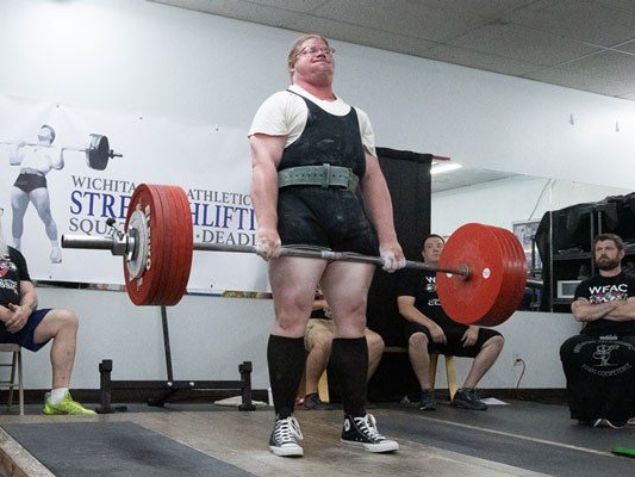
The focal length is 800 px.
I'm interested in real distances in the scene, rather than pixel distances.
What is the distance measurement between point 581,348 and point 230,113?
253 centimetres

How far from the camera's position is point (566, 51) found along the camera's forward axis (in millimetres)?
5620

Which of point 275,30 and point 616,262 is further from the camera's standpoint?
point 275,30

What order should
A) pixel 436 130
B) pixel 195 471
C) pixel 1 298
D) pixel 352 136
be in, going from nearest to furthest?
1. pixel 195 471
2. pixel 352 136
3. pixel 1 298
4. pixel 436 130

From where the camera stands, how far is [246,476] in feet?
6.79

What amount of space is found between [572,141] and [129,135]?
11.7 ft

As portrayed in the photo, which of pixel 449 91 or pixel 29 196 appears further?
pixel 449 91

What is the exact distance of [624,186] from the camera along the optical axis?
657cm

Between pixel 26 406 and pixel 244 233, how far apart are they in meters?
1.60

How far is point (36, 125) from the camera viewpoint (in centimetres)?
451

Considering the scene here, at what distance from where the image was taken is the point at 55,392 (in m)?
3.75

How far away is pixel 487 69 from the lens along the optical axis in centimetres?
605

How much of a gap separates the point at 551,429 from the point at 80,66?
3278 mm

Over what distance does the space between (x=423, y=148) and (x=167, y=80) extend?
6.17 ft

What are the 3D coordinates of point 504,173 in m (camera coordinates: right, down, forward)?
(1.40, -0.49, 6.01)

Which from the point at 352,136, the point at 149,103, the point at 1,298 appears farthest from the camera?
the point at 149,103

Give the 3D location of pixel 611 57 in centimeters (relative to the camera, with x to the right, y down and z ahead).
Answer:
(209, -128, 571)

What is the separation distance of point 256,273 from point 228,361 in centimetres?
57

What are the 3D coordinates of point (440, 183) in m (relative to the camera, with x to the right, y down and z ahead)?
(0.87, -0.39, 5.71)

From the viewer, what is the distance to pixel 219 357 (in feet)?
16.1

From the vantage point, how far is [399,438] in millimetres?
3019

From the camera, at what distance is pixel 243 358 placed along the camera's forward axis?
4.96m
